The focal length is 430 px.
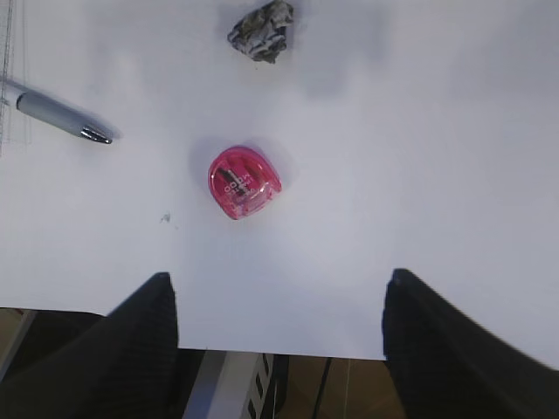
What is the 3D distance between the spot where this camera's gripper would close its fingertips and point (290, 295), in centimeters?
17.1

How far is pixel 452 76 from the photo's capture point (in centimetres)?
24.2

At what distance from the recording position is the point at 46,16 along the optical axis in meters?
0.245

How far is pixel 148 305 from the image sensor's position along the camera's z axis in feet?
0.316

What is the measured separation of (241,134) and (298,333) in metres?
0.140

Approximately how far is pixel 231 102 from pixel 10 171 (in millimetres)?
148

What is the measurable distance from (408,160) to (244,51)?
0.375 feet

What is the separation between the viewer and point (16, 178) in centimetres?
27.3

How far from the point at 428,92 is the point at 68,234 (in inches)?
9.49

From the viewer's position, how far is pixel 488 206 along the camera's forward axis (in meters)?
0.262

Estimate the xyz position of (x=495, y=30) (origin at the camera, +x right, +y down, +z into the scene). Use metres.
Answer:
(0.117, -0.088, 0.235)

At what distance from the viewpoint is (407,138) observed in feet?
0.831

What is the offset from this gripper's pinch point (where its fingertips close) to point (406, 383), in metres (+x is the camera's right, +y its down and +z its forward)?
(0.031, 0.020, -0.018)

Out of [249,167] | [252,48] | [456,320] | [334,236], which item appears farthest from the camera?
[334,236]

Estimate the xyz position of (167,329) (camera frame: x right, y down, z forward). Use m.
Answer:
(-0.029, 0.035, 0.110)

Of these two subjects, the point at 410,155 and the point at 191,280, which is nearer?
the point at 410,155

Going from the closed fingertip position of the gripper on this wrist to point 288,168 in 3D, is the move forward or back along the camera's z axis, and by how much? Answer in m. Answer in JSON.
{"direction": "forward", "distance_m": 0.141}

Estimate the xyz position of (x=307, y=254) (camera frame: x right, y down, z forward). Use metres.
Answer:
(0.017, 0.040, 0.277)

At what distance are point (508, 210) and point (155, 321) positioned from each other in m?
0.234

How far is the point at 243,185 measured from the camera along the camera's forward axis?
0.821 feet

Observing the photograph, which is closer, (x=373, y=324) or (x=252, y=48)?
(x=252, y=48)

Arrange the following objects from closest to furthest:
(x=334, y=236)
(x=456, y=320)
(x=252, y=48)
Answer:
1. (x=456, y=320)
2. (x=252, y=48)
3. (x=334, y=236)

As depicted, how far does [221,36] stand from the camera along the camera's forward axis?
24.3 cm

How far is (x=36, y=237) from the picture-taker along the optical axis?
284mm

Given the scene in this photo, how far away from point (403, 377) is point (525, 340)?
23.1cm

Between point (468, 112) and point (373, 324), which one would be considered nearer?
point (468, 112)

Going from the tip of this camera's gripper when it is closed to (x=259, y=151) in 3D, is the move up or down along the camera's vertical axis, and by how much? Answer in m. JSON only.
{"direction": "up", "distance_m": 0.051}
